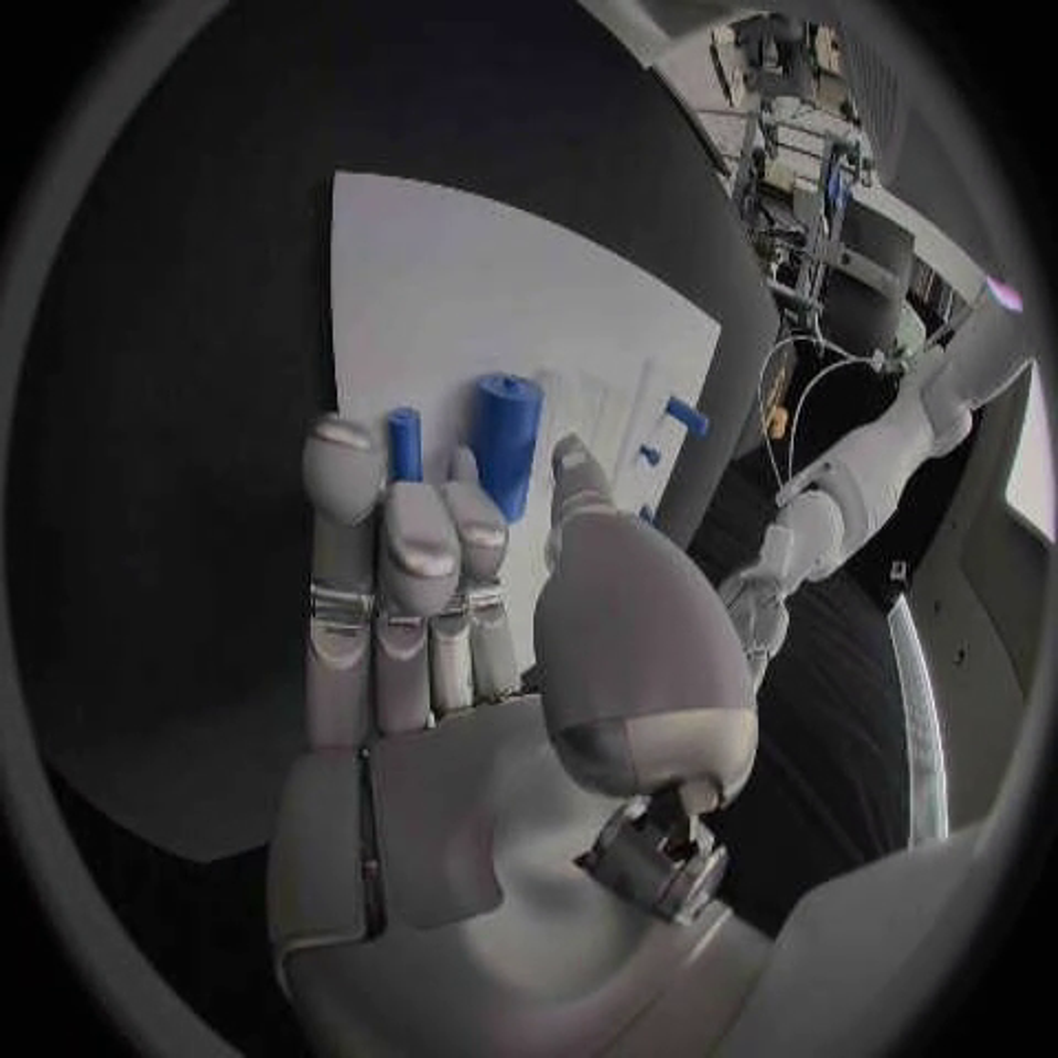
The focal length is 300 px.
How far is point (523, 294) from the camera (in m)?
0.135
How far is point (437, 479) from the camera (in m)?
0.160
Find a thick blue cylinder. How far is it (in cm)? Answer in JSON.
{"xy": [505, 406], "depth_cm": 13.1}
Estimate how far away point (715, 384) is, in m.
0.347
